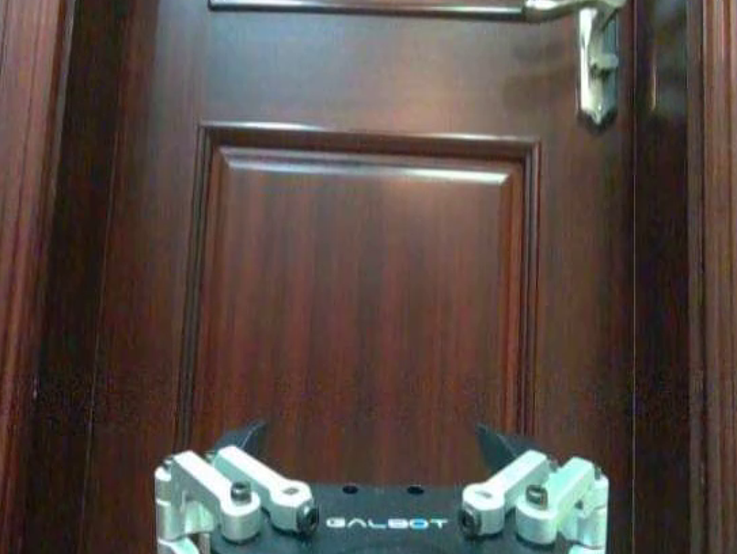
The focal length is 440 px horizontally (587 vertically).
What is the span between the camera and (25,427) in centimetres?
44.8

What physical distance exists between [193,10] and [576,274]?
575 millimetres

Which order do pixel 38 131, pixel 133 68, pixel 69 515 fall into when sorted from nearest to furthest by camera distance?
pixel 38 131
pixel 69 515
pixel 133 68

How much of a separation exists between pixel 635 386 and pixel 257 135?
534mm

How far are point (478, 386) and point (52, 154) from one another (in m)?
0.54

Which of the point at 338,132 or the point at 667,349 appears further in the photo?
the point at 338,132

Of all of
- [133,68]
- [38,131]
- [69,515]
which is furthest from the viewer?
[133,68]

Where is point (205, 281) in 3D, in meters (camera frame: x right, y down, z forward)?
(-0.215, 0.005, 0.569)

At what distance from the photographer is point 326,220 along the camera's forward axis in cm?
57.5

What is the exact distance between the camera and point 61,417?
494mm

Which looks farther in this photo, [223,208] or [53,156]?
[223,208]

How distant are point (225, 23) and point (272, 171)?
0.17 metres

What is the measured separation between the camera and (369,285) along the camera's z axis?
56.9 cm

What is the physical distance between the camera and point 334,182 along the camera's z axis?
579 millimetres

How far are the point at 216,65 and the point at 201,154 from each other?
94 millimetres

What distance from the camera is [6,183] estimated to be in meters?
0.46

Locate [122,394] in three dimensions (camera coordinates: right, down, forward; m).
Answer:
(-0.319, 0.114, 0.553)

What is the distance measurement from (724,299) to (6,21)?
798 mm

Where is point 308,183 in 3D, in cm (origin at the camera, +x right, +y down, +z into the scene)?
(-7.9, -9.2, 58.0)

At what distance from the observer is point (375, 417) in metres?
0.56

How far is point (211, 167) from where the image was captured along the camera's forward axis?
581 mm

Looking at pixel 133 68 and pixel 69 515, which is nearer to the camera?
pixel 69 515

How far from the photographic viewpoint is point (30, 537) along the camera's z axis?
45.8 centimetres
